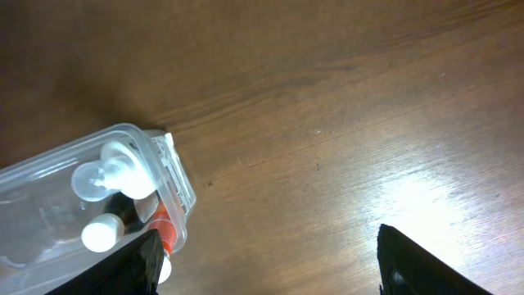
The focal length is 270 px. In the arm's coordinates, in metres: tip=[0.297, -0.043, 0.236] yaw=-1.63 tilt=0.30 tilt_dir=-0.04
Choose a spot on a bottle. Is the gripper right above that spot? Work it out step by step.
Bottle: pixel (126, 216)
Where the gripper would land: (261, 149)
Error right in the image ≈ -0.138 m
Error up in the image ≈ -0.058 m
Image right, in the arm's axes = (cos(yaw), sin(yaw)) = (cos(-1.63), sin(-1.63)) = (-0.059, -0.998)
Image up, in the arm's axes = (-sin(yaw), cos(yaw)) = (0.998, -0.059)
Move = error right · image right + error up · image up = -0.138 · (-0.059, -0.998) + (-0.058) · (0.998, -0.059) = (-0.050, 0.141) m
Target = tip + move = (0.297, -0.043) + (-0.050, 0.141) = (0.247, 0.098) m
Distance to move = √((-0.050)² + 0.141²) = 0.150 m
Lined up (within 0.02 m)? 0.150 ≥ 0.02, so no
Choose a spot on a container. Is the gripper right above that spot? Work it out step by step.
Container: pixel (46, 214)
Where the gripper would land: (261, 149)
Error right in the image ≈ -0.292 m
Error up in the image ≈ -0.090 m
Image right, in the arm's axes = (cos(yaw), sin(yaw)) = (cos(-1.63), sin(-1.63)) = (-0.059, -0.998)
Image up, in the arm's axes = (-sin(yaw), cos(yaw)) = (0.998, -0.059)
Move = error right · image right + error up · image up = -0.292 · (-0.059, -0.998) + (-0.090) · (0.998, -0.059) = (-0.073, 0.297) m
Target = tip + move = (0.297, -0.043) + (-0.073, 0.297) = (0.224, 0.254) m
Distance to move = √((-0.073)² + 0.297²) = 0.306 m
Lined up (within 0.02 m)? 0.306 ≥ 0.02, so no
